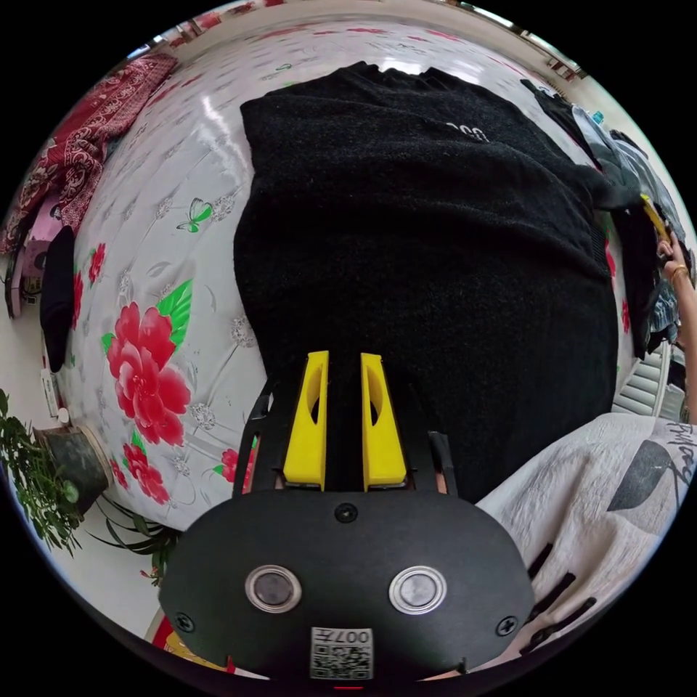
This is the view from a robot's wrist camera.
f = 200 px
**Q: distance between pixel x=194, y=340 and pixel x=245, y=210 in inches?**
approximately 5.1 in

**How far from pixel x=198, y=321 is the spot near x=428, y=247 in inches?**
approximately 8.3 in

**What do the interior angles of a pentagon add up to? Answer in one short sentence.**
The interior angles of a pentagon add up to 540 degrees.

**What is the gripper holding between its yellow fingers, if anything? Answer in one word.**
Nothing

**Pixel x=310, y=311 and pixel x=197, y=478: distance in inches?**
approximately 9.6 in

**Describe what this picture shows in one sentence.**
A fisheye view shows a black gripper with yellow fingers in front of a black garment spread out on a white, floral-patterned surface, with other fabric, a plant and part of a person around the edges.

